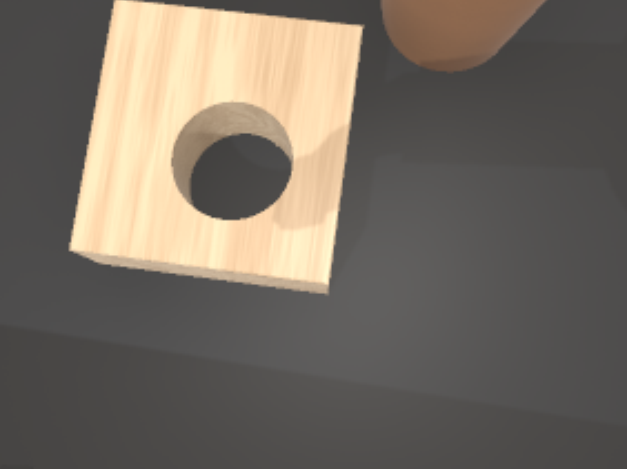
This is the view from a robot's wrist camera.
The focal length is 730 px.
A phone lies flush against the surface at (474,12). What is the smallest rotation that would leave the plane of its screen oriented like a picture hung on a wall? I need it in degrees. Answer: 7°
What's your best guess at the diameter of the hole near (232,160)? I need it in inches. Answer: 1.6 inches
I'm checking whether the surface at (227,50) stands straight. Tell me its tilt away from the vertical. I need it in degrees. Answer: 90°
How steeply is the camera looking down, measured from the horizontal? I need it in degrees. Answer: 80°
